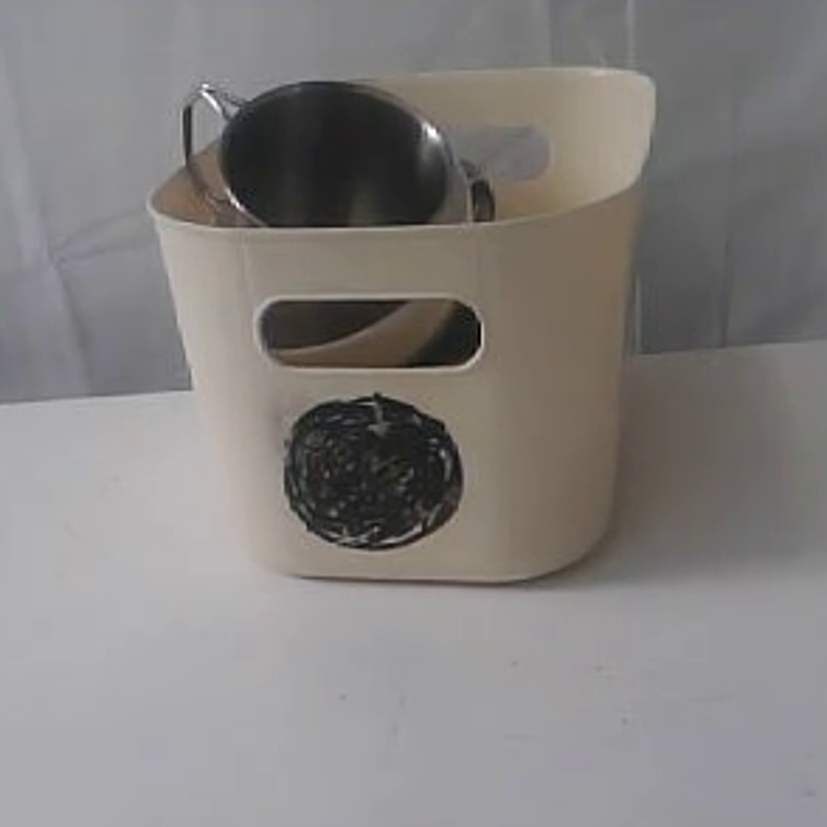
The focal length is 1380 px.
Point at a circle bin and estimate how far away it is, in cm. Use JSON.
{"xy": [465, 471], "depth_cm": 49.2}
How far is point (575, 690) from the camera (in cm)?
46.3
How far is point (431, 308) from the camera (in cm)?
46.7
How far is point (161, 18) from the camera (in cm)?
70.6
